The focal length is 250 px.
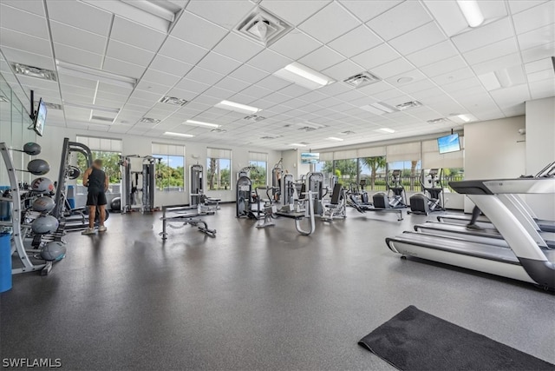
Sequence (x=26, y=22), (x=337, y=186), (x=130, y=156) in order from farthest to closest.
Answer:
1. (x=130, y=156)
2. (x=337, y=186)
3. (x=26, y=22)

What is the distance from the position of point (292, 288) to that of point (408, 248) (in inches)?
72.2

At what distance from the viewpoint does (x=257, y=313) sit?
2064mm

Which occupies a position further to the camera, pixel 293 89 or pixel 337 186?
pixel 337 186

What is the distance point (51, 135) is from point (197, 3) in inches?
346

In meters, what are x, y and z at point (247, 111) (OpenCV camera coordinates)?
(-0.81, -1.99, 6.68)

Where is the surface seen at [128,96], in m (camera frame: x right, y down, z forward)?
(-3.28, -1.95, 5.47)

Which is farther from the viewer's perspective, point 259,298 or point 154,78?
point 154,78

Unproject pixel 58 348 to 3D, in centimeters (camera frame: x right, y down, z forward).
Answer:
(-144, 107, 163)

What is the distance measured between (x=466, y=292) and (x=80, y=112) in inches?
347

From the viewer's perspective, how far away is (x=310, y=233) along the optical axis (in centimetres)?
501

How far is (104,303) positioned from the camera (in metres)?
2.23

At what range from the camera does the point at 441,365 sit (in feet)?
4.83

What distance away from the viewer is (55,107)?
6.16m

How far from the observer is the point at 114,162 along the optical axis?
958 centimetres

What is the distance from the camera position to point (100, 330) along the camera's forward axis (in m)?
1.82

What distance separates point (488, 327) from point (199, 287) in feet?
8.22

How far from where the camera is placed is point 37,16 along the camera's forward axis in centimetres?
281

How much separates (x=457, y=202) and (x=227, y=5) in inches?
383

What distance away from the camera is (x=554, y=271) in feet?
7.50

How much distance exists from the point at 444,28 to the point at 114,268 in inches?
201

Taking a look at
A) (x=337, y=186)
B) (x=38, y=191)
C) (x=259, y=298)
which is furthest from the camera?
(x=337, y=186)
